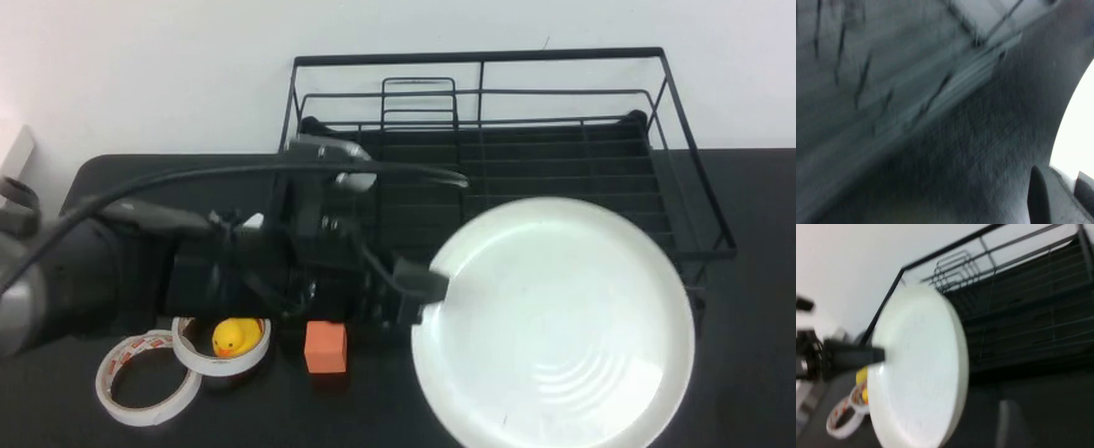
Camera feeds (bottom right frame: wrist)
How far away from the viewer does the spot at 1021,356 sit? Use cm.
46.7 cm from the camera.
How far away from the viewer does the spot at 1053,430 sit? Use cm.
36.7 cm from the camera.
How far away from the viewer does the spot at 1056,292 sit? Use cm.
35.9 cm from the camera.
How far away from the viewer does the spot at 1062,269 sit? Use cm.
56.0 cm from the camera.
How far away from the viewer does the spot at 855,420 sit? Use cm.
54.4 cm from the camera.
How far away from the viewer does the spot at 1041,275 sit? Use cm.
58.0 cm from the camera.
